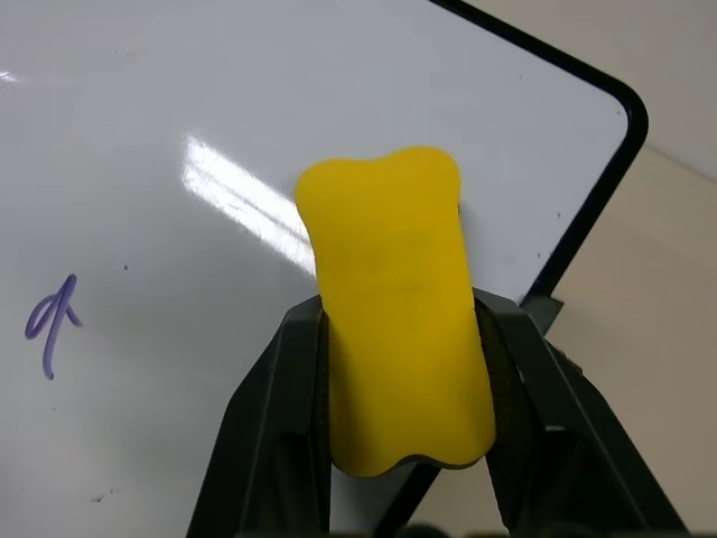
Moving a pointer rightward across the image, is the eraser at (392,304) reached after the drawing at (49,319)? Yes
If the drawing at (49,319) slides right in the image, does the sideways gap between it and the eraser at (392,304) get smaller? Yes
